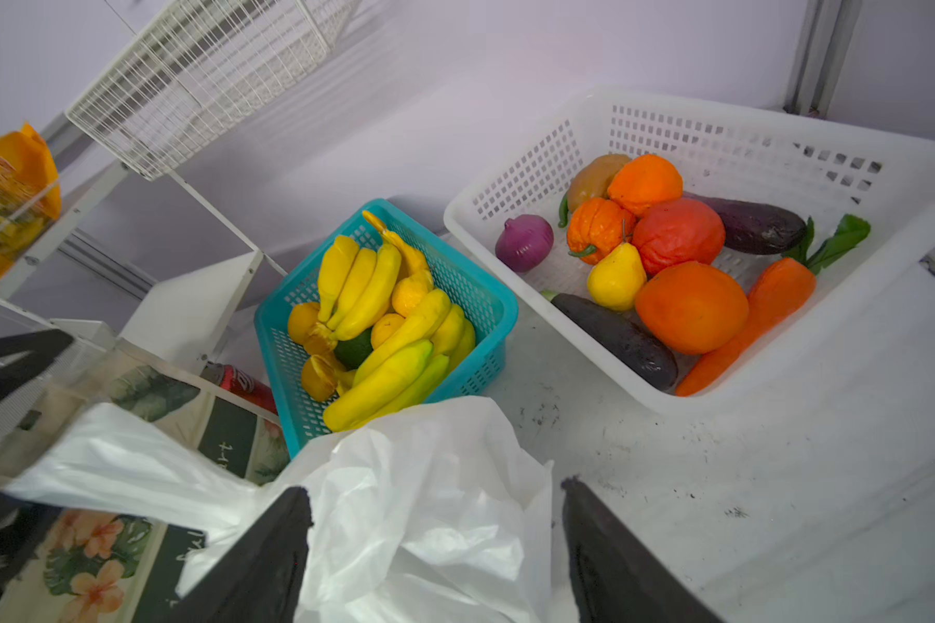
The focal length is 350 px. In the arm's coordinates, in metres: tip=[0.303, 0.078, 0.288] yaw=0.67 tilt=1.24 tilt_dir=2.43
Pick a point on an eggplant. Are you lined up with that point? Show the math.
Eggplant: at (618, 337)
Going straight down, the gripper lands at: (588, 586)
Gap right in the picture ≈ 0.083 m
Gap up in the picture ≈ 0.166 m
Picture right, in the arm's axes = (cos(yaw), sin(yaw)) = (cos(0.67), sin(0.67)) = (0.784, 0.621)
Picture up, in the arm's axes = (-sin(yaw), cos(yaw)) = (-0.621, 0.784)
Move = gap right * picture right + gap up * picture up = 0.083 * (0.784, 0.621) + 0.166 * (-0.621, 0.784) = (-0.038, 0.182) m
New position = tip + move = (0.303, 0.078) + (-0.038, 0.182) = (0.265, 0.260) m
Distance to move = sqrt((-0.038)^2 + 0.182^2) = 0.186 m
Lined up (within 0.02 m)? 0.186 >= 0.02, so no
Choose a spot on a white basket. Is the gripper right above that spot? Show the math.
White basket: at (747, 123)
Going straight down, the gripper lands at: (588, 586)
Gap right in the picture ≈ 0.248 m
Gap up in the picture ≈ 0.303 m
Picture right, in the arm's axes = (cos(yaw), sin(yaw)) = (cos(0.67), sin(0.67)) = (0.784, 0.621)
Picture up, in the arm's axes = (-sin(yaw), cos(yaw)) = (-0.621, 0.784)
Move = gap right * picture right + gap up * picture up = 0.248 * (0.784, 0.621) + 0.303 * (-0.621, 0.784) = (0.006, 0.392) m
New position = tip + move = (0.303, 0.078) + (0.006, 0.392) = (0.309, 0.470) m
Distance to move = sqrt(0.006^2 + 0.392^2) = 0.392 m
Lined up (within 0.02 m)? 0.392 >= 0.02, so no
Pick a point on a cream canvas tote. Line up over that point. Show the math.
Cream canvas tote: at (99, 567)
Going straight down, the gripper lands at: (588, 586)
Gap right in the picture ≈ -0.335 m
Gap up in the picture ≈ 0.013 m
Picture right, in the arm's axes = (cos(yaw), sin(yaw)) = (cos(0.67), sin(0.67)) = (0.784, 0.621)
Picture up, in the arm's axes = (-sin(yaw), cos(yaw)) = (-0.621, 0.784)
Move = gap right * picture right + gap up * picture up = -0.335 * (0.784, 0.621) + 0.013 * (-0.621, 0.784) = (-0.271, -0.198) m
New position = tip + move = (0.303, 0.078) + (-0.271, -0.198) = (0.032, -0.120) m
Distance to move = sqrt((-0.271)^2 + (-0.198)^2) = 0.336 m
Lined up before the move (within 0.02 m)? 0.336 >= 0.02, so no
